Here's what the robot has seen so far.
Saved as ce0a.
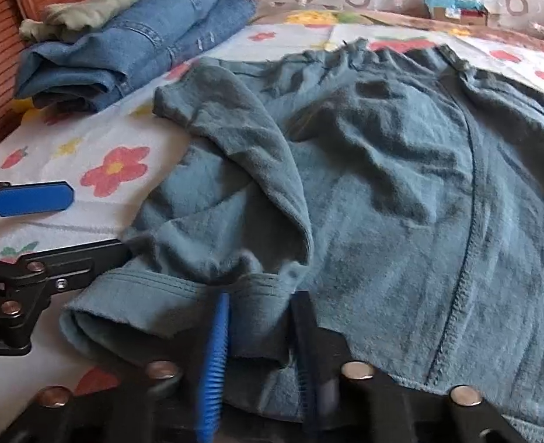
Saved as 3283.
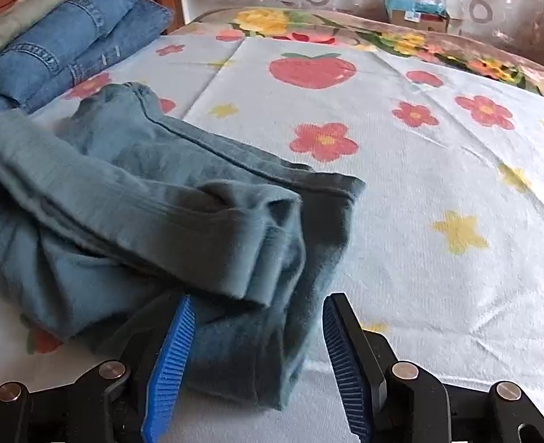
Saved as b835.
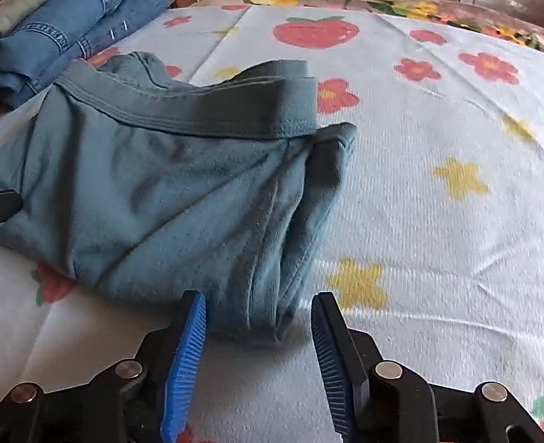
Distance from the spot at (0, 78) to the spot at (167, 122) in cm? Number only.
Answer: 21.1
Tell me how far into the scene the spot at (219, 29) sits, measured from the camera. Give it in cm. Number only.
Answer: 33.4
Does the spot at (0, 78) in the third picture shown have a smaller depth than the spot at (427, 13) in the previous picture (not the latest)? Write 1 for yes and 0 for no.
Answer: 1
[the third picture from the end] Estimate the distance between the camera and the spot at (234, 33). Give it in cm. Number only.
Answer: 40.2
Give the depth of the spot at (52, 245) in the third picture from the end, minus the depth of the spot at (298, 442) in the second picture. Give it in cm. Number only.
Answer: 5.3
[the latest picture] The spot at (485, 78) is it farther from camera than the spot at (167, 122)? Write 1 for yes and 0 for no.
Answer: 1
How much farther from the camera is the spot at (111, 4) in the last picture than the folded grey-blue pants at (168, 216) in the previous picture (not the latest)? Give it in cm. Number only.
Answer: 16.5
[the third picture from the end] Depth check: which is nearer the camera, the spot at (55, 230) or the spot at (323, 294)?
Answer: spot at (323, 294)
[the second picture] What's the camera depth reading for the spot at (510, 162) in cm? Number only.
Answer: 21.8
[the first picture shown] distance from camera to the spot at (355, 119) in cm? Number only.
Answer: 19.5
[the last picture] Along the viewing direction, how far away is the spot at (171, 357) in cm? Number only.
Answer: 8.2
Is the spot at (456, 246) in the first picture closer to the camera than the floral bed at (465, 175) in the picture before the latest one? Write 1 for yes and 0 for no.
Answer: 1
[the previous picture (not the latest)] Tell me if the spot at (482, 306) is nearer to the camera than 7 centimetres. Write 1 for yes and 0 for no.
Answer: 0
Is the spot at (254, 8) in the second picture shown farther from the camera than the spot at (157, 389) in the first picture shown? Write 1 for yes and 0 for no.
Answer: 1
